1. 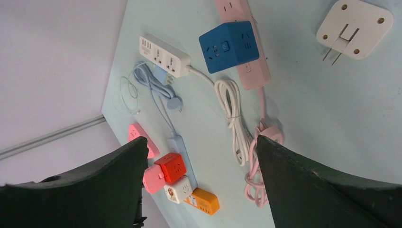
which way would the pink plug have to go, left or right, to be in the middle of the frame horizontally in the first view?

right

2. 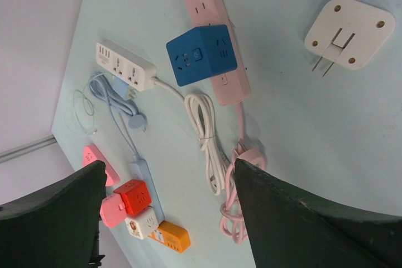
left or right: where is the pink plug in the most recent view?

left

